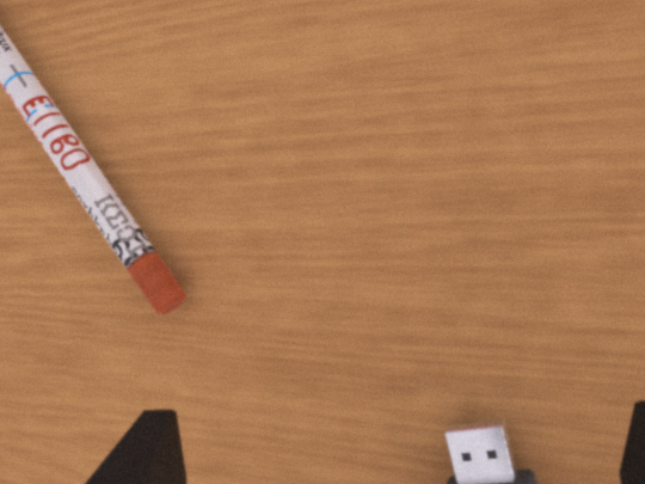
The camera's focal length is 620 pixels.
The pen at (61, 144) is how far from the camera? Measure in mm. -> Roughly 159 millimeters.
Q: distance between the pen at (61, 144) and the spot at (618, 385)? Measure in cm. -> That's roughly 14.2 centimeters.
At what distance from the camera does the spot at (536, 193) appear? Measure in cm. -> About 12.5 centimeters.
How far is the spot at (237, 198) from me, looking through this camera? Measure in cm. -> About 15.1 centimeters from the camera.
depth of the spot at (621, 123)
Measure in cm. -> Depth: 11.9 centimeters.
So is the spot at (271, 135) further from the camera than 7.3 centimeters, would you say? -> Yes.
